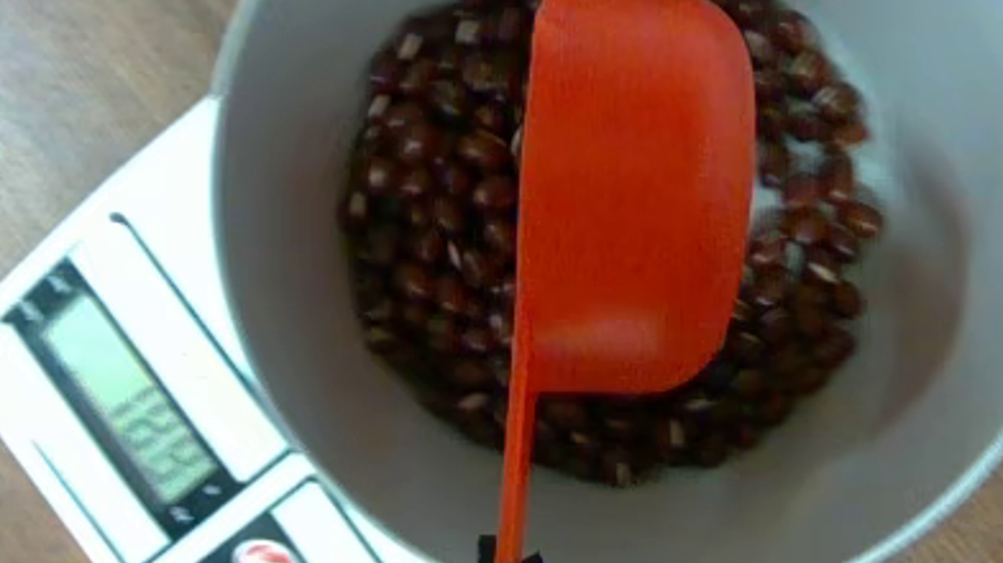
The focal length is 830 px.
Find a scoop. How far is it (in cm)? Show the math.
Pixel: (640, 111)
Opposite edges: (514, 293), (729, 307)
Apparent size = sqrt((729 - 514)^2 + (307 - 293)^2) = 215 px
Real size: about 2.9 cm
Depth = focal length * real size / apparent size = 830 * 2.9 / 215 = 11.2 cm
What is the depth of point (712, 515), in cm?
13.5
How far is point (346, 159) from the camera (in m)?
0.136
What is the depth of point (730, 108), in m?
0.109
